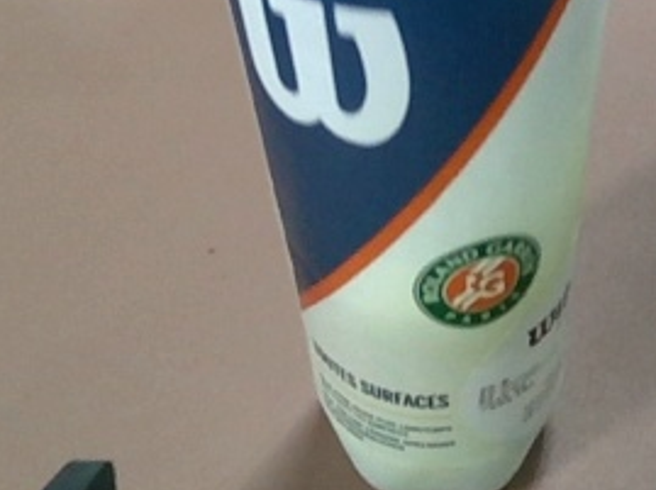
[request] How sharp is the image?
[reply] The image is rather soft and slightly blurry, so the smallest print is hard to read.
[request] Not the pixel distance, the real one: how far is the surface at (247, 262) from the can located at (413, 135)?
[reply] Approx. 7.9 inches.
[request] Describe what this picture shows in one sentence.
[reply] A pale tennis ball tube with a dark blue panel, an orange stripe and a round green Roland Garros logo is on a plain brownish-pink surface.
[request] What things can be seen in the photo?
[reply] A printed tube-shaped container, a dark object at the bottom-left edge, and a plain brownish surface
[request] Camera-to-can located at (413, 135) range?
[reply] Approx. 6.5 inches.
[request] Estimate the camera's range to the surface at (586, 59).
[reply] Approx. 6.7 inches.
